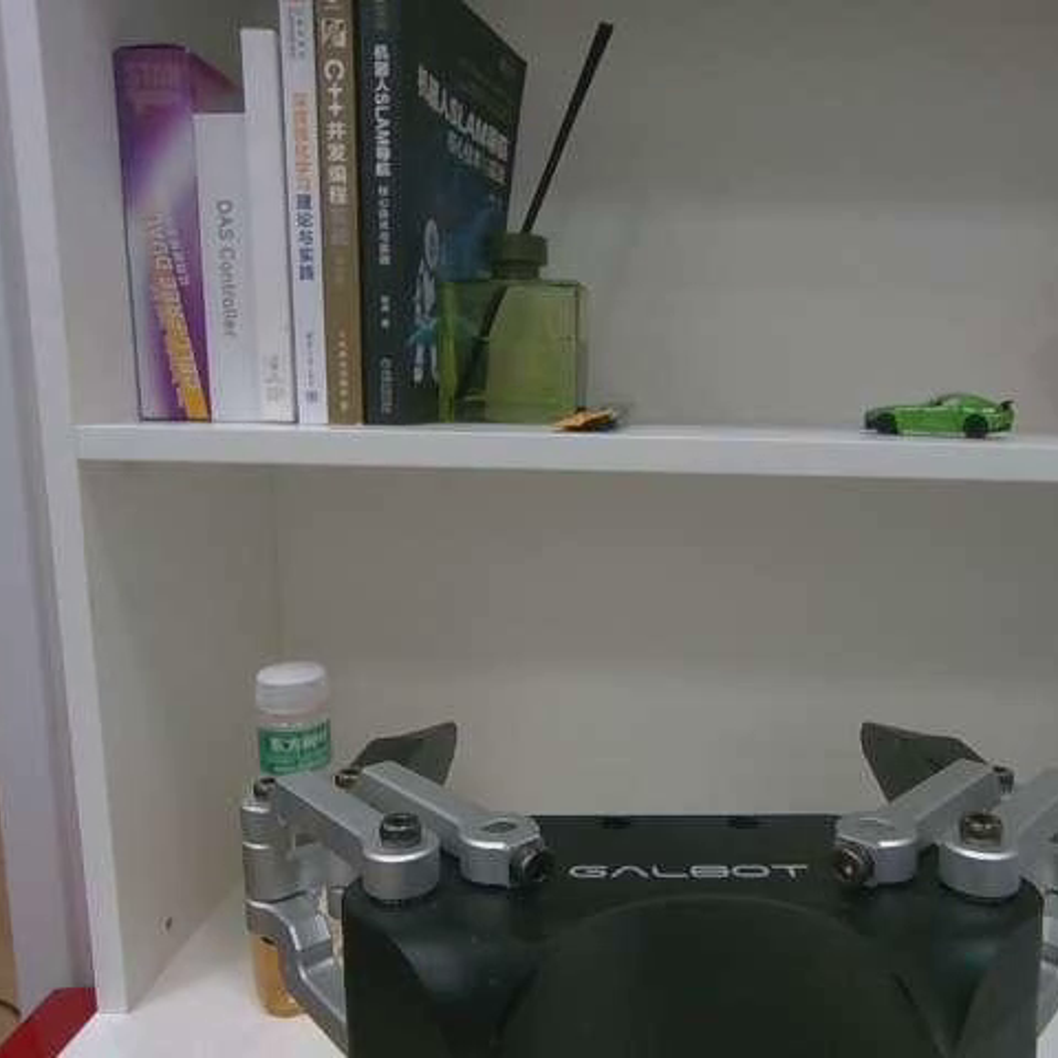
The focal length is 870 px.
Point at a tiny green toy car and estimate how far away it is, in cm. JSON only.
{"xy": [940, 413], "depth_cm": 48.9}
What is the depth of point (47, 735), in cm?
74.5
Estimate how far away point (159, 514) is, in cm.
53.3
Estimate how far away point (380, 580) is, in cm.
70.8
